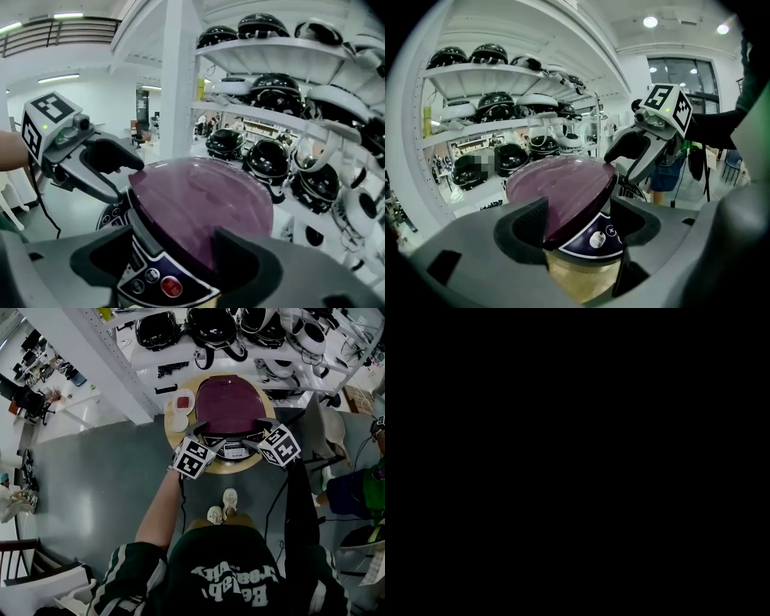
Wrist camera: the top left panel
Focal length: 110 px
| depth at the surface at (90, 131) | 15 cm |
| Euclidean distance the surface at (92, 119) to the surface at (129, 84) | 183 cm |
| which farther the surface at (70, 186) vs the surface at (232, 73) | the surface at (232, 73) |
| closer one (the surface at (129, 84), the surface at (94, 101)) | the surface at (94, 101) |
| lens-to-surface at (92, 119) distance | 286 cm |
